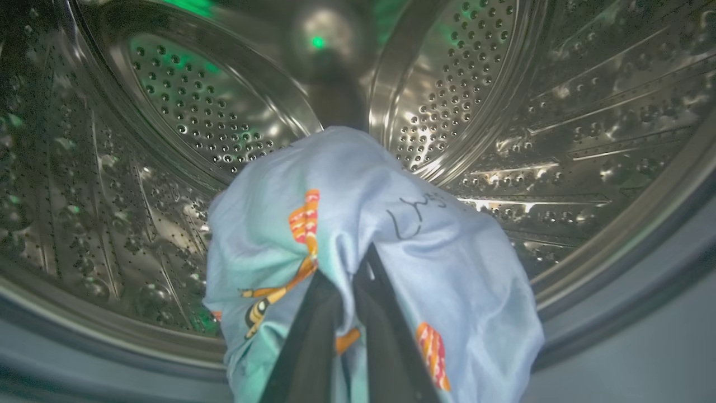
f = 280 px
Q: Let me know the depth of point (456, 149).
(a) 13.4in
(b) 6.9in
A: a
